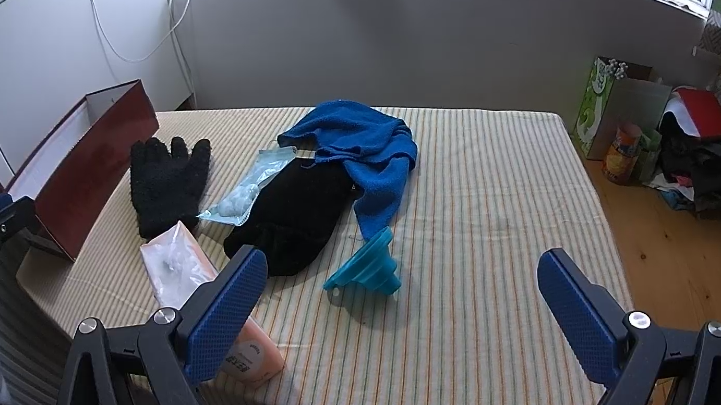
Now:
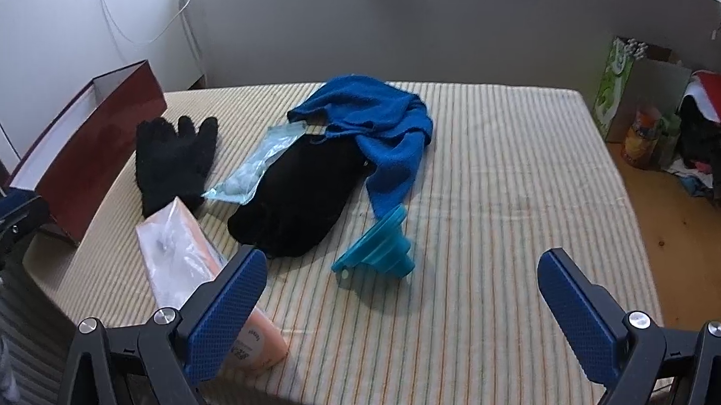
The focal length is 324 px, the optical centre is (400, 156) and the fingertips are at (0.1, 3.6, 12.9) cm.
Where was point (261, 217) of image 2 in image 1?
[255, 238]
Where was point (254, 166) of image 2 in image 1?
[247, 189]
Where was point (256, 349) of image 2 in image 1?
[256, 363]
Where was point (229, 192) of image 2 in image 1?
[224, 213]
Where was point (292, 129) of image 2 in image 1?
[283, 153]
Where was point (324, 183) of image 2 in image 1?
[314, 206]
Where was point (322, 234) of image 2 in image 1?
[314, 255]
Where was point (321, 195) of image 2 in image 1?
[312, 217]
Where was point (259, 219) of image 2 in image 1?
[253, 240]
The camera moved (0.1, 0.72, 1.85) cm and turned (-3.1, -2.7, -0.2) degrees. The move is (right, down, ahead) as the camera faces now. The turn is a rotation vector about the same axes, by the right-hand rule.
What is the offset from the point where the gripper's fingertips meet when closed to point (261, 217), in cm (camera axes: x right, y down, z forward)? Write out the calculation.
In image 1: (255, 238)
Lens distortion: too large to triangulate
Estimated depth ≈ 24.7 cm
Right of the camera ≈ -11.5 cm
Down from the camera ≈ 5.0 cm
Offset = (right, down, depth) − fingertips = (-11.5, 5.0, 24.7) − (0.1, 3.6, 12.9) = (-11.6, 1.4, 11.8) cm
Between the fingers? no
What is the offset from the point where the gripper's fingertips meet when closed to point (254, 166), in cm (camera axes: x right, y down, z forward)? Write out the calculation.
In image 1: (247, 189)
Lens distortion: too large to triangulate
Estimated depth ≈ 30.7 cm
Right of the camera ≈ -15.0 cm
Down from the camera ≈ 0.9 cm
Offset = (right, down, depth) − fingertips = (-15.0, 0.9, 30.7) − (0.1, 3.6, 12.9) = (-15.1, -2.7, 17.8) cm
Between the fingers? no
